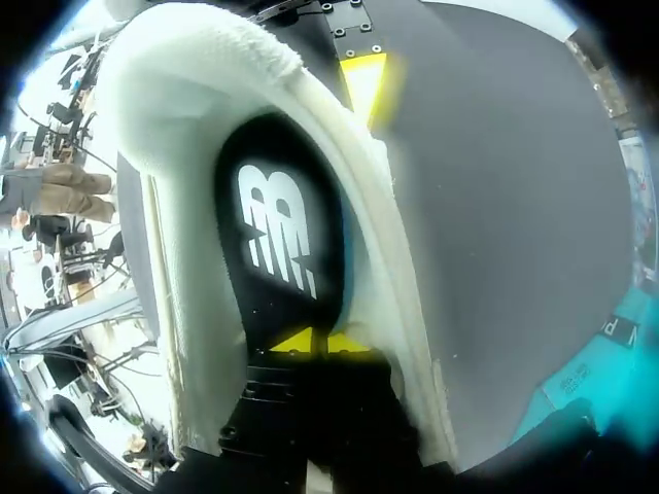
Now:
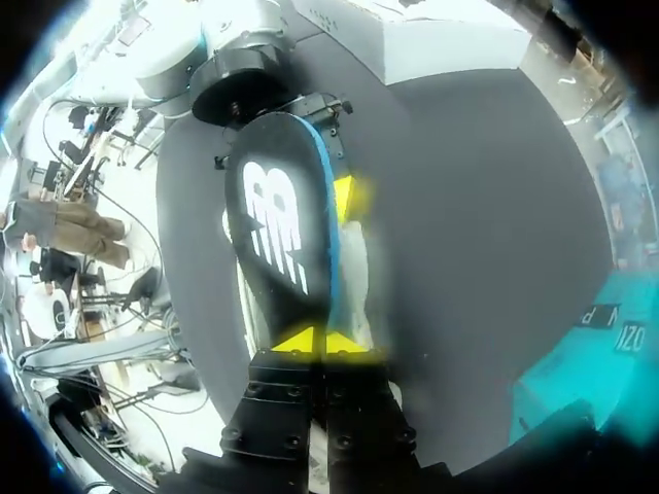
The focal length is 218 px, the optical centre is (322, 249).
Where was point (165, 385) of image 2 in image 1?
[148, 345]
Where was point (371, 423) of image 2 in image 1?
on the gripper
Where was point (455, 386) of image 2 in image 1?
[479, 394]
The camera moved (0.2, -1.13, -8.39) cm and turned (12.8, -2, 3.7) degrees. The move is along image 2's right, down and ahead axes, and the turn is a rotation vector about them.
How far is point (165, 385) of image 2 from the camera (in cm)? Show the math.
In image 1: (148, 345)
Lens distortion: too large to triangulate
Depth by eye: about 64.4 cm
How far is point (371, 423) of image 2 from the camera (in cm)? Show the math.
In image 1: it moves with the camera, so can't triangulate
Depth by eye: about 5.3 cm
